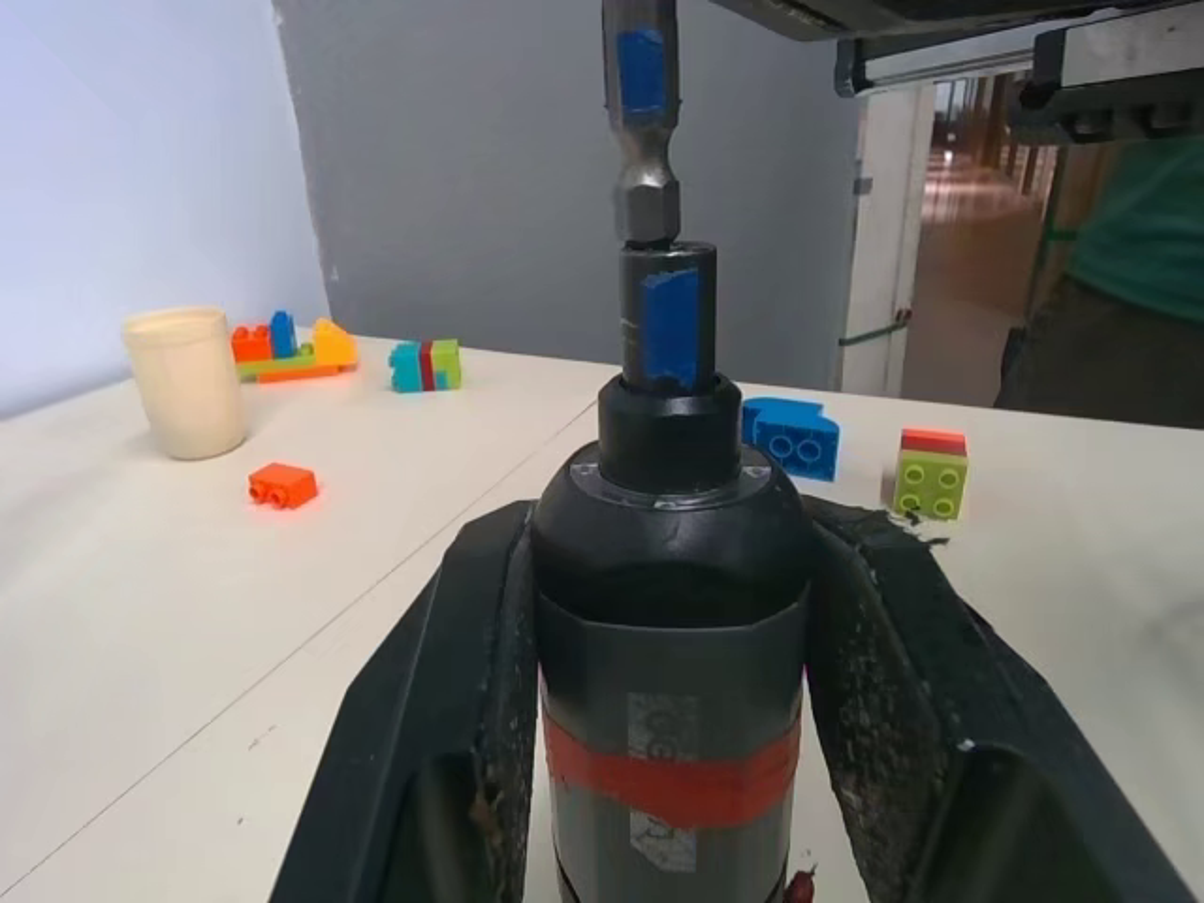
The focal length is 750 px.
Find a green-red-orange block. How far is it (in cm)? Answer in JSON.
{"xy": [930, 480], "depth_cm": 36.3}
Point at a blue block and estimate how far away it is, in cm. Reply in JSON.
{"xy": [792, 431], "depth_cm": 40.8}
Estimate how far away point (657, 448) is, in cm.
7.9
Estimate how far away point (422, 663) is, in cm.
6.7
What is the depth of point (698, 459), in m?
0.08
